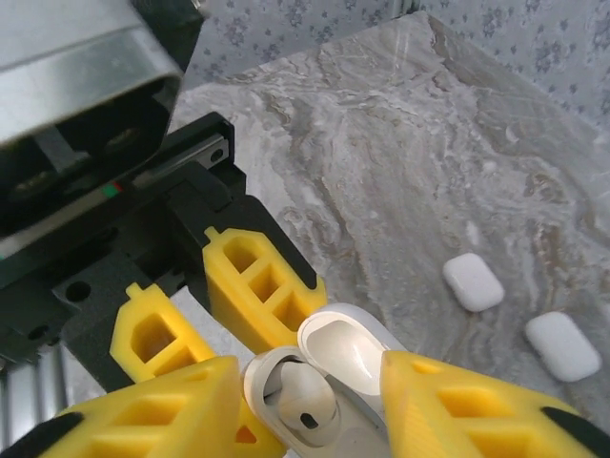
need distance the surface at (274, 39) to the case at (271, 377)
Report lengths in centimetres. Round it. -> 70 centimetres
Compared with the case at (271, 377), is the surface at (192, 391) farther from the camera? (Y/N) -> N
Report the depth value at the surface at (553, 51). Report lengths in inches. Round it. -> 21 inches
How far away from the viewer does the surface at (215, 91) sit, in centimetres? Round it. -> 60 centimetres
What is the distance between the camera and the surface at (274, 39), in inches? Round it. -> 27 inches
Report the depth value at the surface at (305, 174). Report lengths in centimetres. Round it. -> 49 centimetres
